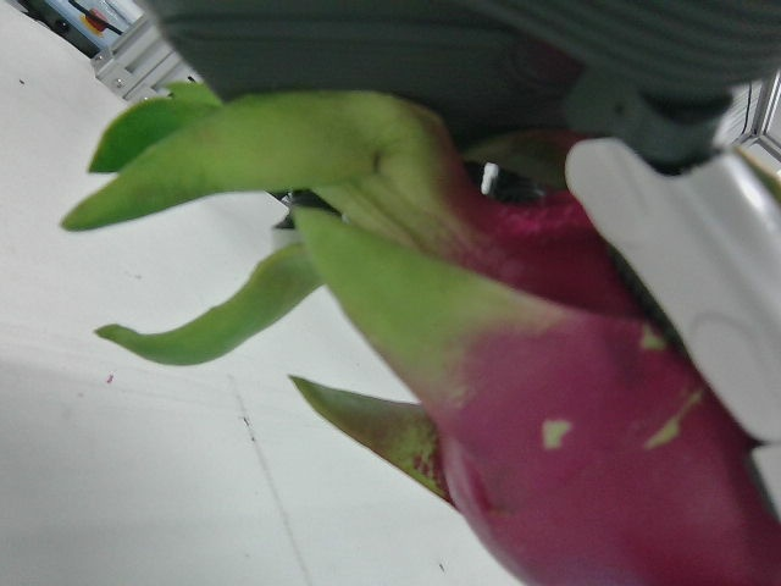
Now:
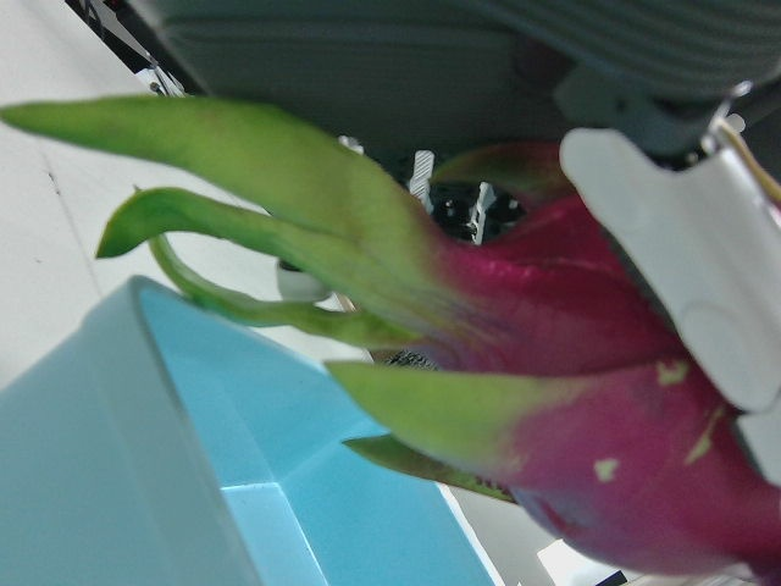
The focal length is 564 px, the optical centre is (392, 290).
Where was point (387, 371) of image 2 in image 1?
moved
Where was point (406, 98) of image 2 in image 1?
moved
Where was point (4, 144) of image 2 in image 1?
[207, 409]
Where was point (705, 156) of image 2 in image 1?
on the gripper
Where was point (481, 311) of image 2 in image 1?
moved
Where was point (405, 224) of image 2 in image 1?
moved
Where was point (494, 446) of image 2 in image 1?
moved
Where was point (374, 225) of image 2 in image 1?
moved
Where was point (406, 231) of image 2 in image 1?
moved
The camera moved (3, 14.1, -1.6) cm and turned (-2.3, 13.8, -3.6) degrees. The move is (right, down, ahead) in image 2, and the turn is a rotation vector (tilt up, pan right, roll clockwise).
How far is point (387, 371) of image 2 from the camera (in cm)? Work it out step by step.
In image 1: it moved, so can't triangulate
Depth by eye ≈ 10.7 cm
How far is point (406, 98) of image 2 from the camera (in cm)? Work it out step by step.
In image 1: it moved, so can't triangulate
Depth by eye ≈ 8.9 cm
